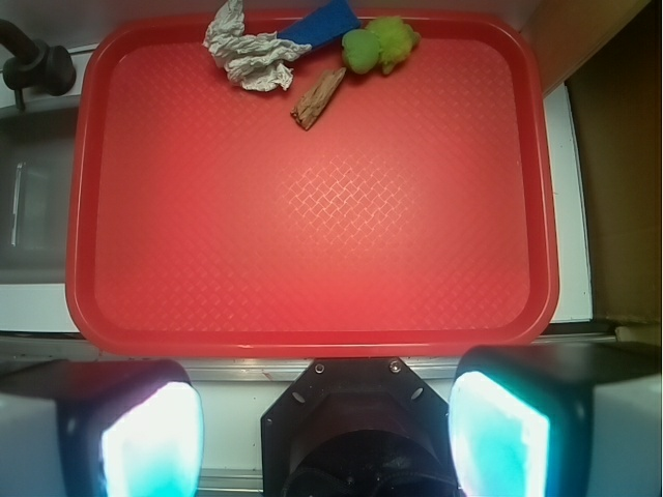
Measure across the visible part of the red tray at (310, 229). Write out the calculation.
Real span ≈ 41.5 cm
Edge pixels: (73, 188), (550, 184)
Apparent span = sqrt((550 - 73)^2 + (188 - 184)^2) = 477 px
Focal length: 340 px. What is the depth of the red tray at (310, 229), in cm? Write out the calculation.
Distance from the camera = focal length * real span / apparent span = 340 * 41.5 / 477 = 29.6 cm
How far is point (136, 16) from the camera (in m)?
0.298
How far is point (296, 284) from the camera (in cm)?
28.9
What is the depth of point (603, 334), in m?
0.279
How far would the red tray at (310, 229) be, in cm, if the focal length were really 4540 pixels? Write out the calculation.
Distance from the camera = focal length * real span / apparent span = 4540 * 41.5 / 477 = 395.0 cm
